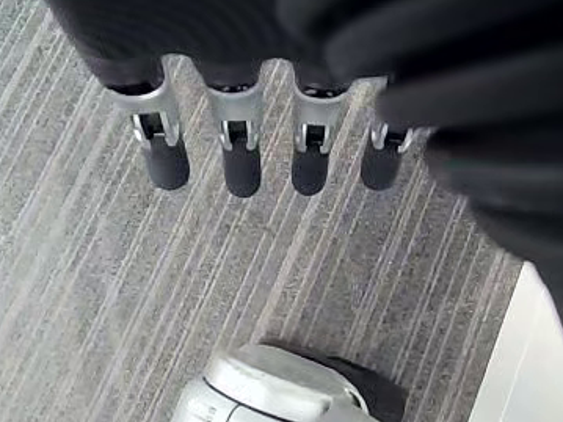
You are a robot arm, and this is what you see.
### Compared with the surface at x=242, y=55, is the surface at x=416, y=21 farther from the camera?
no

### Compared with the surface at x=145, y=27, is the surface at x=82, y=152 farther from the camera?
yes

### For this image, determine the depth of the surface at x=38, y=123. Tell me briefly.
The depth of the surface at x=38, y=123 is 644 millimeters.

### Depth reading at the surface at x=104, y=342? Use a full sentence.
In camera coordinates, the surface at x=104, y=342 has a depth of 599 millimeters.

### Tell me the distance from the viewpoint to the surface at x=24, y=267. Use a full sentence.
By my estimate, the surface at x=24, y=267 is 622 millimeters from the camera.

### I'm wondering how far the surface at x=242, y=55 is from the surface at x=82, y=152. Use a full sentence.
The surface at x=242, y=55 lies at a distance from the surface at x=82, y=152 of about 598 millimeters.

